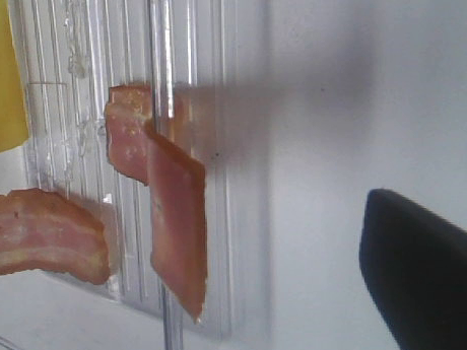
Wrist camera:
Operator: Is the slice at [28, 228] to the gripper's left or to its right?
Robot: Left
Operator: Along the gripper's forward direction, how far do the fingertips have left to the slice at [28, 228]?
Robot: Around 13 cm
